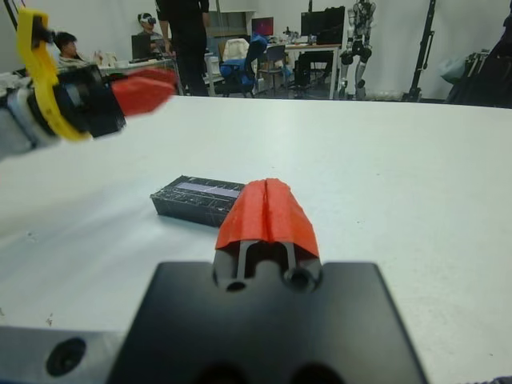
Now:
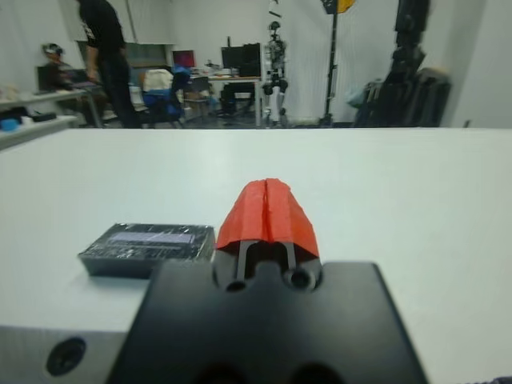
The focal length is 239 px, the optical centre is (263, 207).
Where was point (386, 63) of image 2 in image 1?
[498, 31]
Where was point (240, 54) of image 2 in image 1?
[321, 19]
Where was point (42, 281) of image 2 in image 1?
[124, 213]
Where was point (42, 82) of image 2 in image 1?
[135, 50]
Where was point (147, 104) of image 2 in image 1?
[223, 74]
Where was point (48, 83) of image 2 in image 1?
[141, 52]
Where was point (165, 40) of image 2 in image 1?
[246, 7]
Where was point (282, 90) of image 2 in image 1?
[364, 60]
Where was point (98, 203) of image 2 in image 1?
[171, 158]
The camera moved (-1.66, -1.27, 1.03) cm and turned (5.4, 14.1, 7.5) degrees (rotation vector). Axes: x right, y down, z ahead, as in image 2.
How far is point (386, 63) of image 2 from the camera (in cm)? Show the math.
Same point in image 1: (498, 31)
Lens distortion: too large to triangulate
Estimated depth ~ 267.1 cm
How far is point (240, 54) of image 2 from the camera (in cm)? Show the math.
Same point in image 1: (321, 19)
Lens distortion: small
Corrected for the turn = (321, 19) rotated by (-5.4, -14.1, -7.5) degrees = (238, 54)
Disparity in x = 238 - 240 = -2 px, too small to triangulate
Estimated depth ~ 298.5 cm
